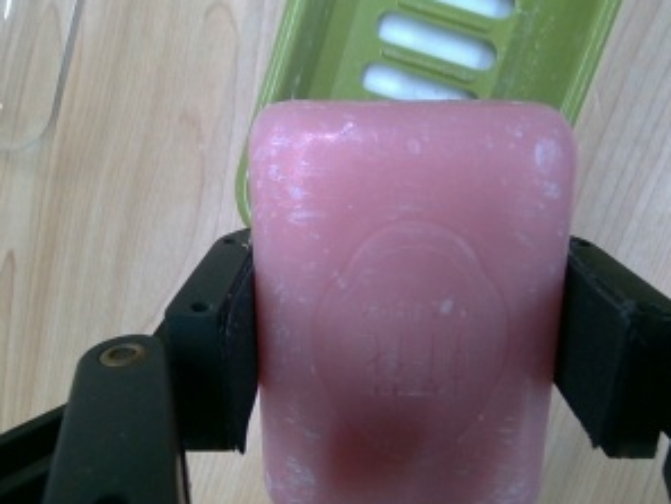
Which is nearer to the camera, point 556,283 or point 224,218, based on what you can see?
point 556,283

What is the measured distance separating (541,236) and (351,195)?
29 millimetres

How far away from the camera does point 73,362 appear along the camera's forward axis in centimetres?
20.8

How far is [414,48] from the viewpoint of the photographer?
0.170 m

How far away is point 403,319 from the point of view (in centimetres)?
7.4

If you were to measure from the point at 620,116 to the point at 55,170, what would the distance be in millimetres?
217

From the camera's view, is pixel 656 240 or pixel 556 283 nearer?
pixel 556 283

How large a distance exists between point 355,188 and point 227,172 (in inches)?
5.13

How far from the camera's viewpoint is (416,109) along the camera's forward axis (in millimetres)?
73

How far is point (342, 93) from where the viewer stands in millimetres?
172

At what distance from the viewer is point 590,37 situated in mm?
140

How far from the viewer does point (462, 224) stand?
0.235 feet

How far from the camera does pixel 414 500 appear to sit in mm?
82

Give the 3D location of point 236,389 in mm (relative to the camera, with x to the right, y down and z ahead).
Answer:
(-15, 21, 75)

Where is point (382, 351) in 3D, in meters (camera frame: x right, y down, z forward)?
(0.007, 0.015, 0.076)

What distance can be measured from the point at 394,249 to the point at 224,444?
39 millimetres

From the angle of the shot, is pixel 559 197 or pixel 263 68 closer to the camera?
pixel 559 197

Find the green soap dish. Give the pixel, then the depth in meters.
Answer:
(457, 55), 0.169 meters
